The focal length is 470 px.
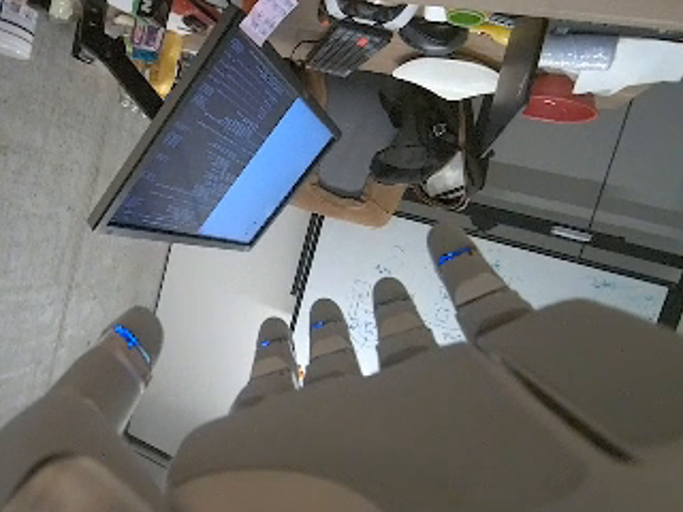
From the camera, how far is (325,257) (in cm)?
211.2

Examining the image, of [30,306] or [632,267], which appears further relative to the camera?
[632,267]

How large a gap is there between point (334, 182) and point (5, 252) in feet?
4.012

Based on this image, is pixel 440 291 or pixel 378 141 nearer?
pixel 378 141

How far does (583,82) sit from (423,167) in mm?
549

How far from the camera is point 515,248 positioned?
202.5 cm

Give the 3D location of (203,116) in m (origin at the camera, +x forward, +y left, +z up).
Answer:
(0.726, 0.220, 0.206)

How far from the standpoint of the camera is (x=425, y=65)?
1113mm

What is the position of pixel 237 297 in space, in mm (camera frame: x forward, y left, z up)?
(2301, 519, -190)

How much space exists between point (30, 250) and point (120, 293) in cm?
66.4

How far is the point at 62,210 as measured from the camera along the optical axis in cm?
150.5

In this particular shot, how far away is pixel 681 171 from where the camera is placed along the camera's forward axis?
211.0cm

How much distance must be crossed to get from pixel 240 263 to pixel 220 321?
291 mm

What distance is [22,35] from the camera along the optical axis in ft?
3.031

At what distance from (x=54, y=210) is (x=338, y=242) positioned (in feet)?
3.816

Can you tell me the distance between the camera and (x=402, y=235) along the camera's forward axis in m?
2.070

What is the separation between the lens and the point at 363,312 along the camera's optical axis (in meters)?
2.075

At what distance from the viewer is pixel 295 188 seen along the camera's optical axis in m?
1.259

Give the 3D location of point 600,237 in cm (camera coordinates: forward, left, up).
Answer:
(199.8, -87.0, 5.9)

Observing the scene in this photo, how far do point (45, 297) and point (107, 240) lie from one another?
15.00 inches

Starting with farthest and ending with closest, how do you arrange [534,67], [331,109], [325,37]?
[331,109], [325,37], [534,67]

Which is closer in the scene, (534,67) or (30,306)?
(534,67)

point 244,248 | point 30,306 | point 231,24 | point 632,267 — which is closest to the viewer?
point 231,24
